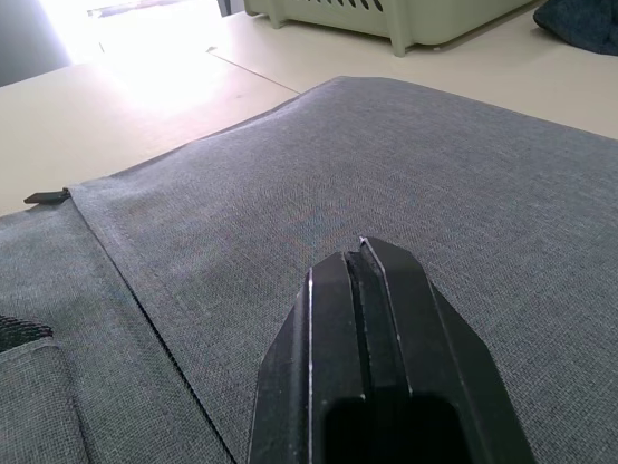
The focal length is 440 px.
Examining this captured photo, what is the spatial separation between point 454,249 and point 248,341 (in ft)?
0.213

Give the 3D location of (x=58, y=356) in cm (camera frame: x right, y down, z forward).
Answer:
(-6.7, 3.3, 11.8)

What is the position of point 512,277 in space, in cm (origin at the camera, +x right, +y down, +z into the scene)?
(5.5, 1.2, 11.7)

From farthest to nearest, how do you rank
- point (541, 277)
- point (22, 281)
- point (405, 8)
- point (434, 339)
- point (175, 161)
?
point (405, 8)
point (175, 161)
point (22, 281)
point (541, 277)
point (434, 339)

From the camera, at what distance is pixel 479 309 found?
0.359ft

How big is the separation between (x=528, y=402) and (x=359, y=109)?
166 mm

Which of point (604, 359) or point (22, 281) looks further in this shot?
point (22, 281)

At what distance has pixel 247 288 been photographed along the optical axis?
0.418 feet

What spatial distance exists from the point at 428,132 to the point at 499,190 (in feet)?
0.174

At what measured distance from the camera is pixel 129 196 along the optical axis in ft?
0.613

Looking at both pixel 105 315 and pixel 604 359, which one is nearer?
pixel 604 359

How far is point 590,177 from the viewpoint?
0.149 meters

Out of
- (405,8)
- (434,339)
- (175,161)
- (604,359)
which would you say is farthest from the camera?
(405,8)

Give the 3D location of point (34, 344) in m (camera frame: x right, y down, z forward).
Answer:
(-0.075, 0.031, 0.121)

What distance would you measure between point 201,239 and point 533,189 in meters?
0.116

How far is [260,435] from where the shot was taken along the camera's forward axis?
5.9 centimetres

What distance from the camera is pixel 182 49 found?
0.509 m

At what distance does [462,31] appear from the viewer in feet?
1.241

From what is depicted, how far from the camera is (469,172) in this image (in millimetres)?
162

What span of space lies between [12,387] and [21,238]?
94 millimetres

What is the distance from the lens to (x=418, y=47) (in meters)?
0.386

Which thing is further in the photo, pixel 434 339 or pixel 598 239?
pixel 598 239

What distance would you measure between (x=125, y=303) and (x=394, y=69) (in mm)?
303
